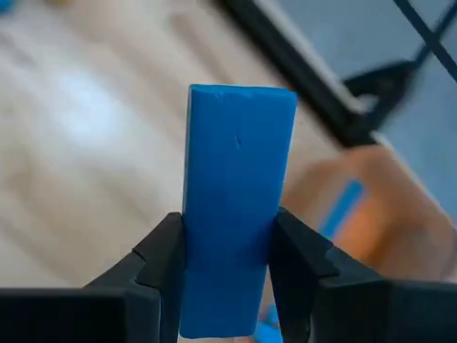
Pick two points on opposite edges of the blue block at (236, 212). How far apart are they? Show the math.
Actual size ~ 2.7 cm
Endpoints: (183, 210), (276, 214)
Size in the image = sqrt((276 - 183)**2 + (214 - 210)**2) = 93 px
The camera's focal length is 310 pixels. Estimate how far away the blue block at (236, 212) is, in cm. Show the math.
Distance from the camera = focal length * actual size / size in the image = 310 * 2.7 / 93 = 9.0 cm
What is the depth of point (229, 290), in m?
0.098
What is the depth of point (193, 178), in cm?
8.7
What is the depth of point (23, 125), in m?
0.218
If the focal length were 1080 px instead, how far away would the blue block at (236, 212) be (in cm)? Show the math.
Distance from the camera = focal length * actual size / size in the image = 1080 * 2.7 / 93 = 31.4 cm
